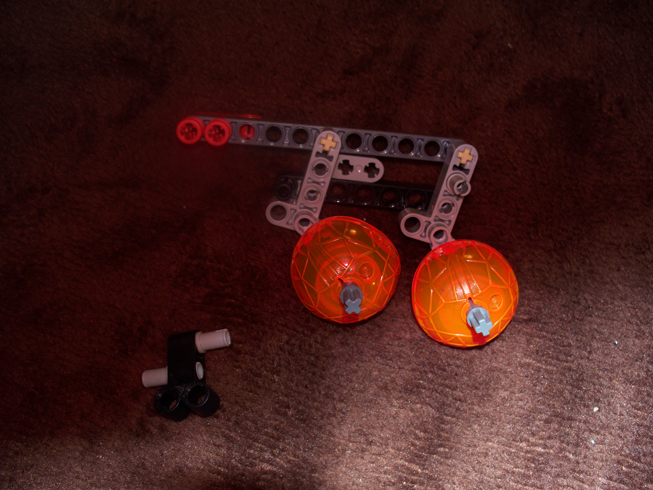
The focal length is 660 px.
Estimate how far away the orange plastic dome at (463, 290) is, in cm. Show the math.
Endpoints: (464, 239), (464, 347)
Actual size: about 3.1 cm
Size in the image = 347 - 239 = 108 px
Depth = focal length * actual size / size in the image = 660 * 3.1 / 108 = 18.9 cm
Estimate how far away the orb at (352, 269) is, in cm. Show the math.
Endpoints: (290, 269), (400, 269)
Actual size: about 3.1 cm
Size in the image = 400 - 290 = 110 px
Depth = focal length * actual size / size in the image = 660 * 3.1 / 110 = 18.6 cm
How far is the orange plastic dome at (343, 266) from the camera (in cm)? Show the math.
Endpoints: (290, 269), (400, 269)
Actual size: about 3.1 cm
Size in the image = 400 - 290 = 110 px
Depth = focal length * actual size / size in the image = 660 * 3.1 / 110 = 18.6 cm
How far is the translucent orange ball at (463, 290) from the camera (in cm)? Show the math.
Endpoints: (411, 292), (518, 292)
Actual size: about 3.1 cm
Size in the image = 518 - 411 = 107 px
Depth = focal length * actual size / size in the image = 660 * 3.1 / 107 = 19.1 cm
